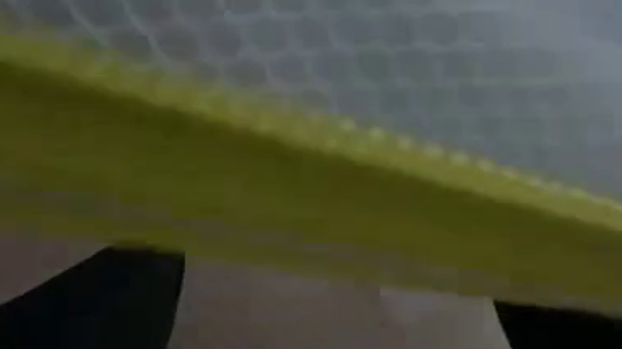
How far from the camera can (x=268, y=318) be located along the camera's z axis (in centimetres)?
11.7

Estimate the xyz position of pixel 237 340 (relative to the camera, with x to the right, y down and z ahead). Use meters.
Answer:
(-0.016, 0.035, 0.114)

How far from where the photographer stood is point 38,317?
6.3 centimetres

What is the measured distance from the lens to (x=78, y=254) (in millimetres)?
110

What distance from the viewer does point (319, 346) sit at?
11.9 centimetres

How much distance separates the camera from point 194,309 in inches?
4.46

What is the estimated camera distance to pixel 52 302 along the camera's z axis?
0.219ft

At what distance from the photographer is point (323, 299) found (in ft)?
0.40

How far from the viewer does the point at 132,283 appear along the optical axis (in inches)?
3.05

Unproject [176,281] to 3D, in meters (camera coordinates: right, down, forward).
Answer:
(-0.026, 0.020, 0.100)

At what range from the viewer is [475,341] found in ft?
0.43

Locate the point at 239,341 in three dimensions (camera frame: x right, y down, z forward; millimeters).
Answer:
(-15, 36, 114)
